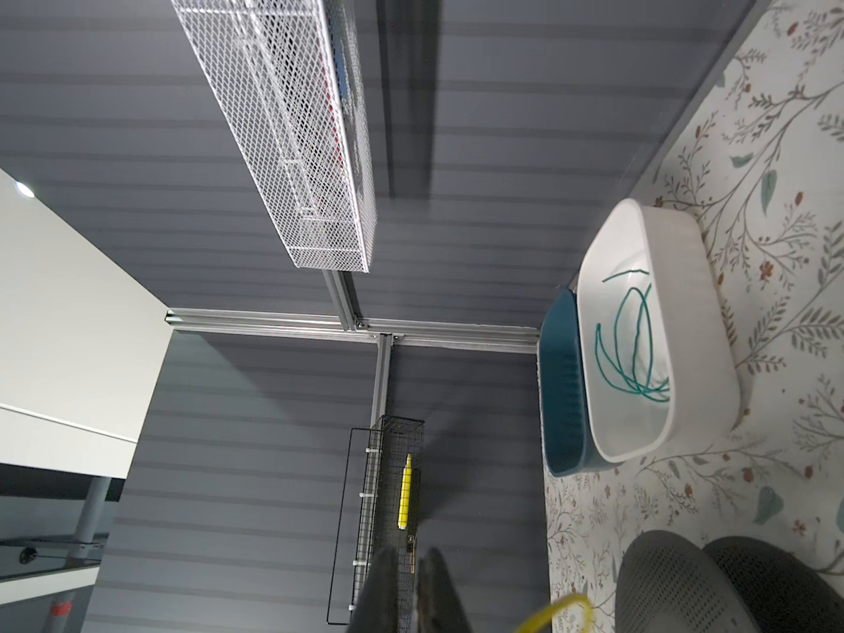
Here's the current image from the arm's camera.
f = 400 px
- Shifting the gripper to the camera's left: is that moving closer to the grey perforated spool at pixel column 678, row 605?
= no
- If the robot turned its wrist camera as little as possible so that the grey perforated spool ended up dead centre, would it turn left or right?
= right
